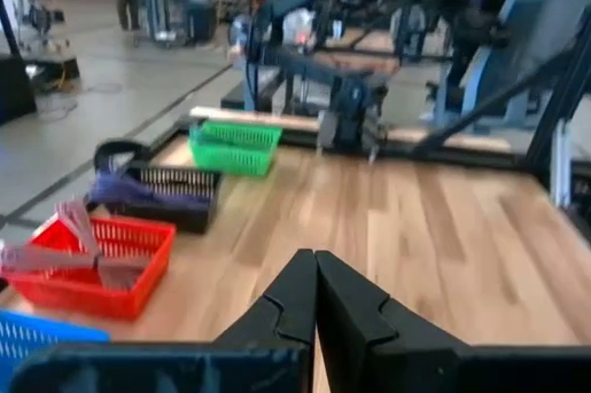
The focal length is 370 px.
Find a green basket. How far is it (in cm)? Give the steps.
Location: (231, 147)
Opposite edges: (191, 144), (273, 152)
Size in the image = sqrt((273 - 191)^2 + (152 - 144)^2) = 82 px
Actual size: about 14.6 cm
Depth = focal length * actual size / size in the image = 370 * 14.6 / 82 = 65.9 cm
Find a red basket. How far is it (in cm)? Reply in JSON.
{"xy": [55, 288], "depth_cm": 36.3}
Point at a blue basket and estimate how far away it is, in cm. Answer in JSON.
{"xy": [17, 333], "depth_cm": 32.5}
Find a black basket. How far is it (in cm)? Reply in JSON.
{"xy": [168, 179], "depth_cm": 58.1}
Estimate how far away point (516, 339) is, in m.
0.391
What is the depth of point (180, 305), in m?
0.415
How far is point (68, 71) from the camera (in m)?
3.951
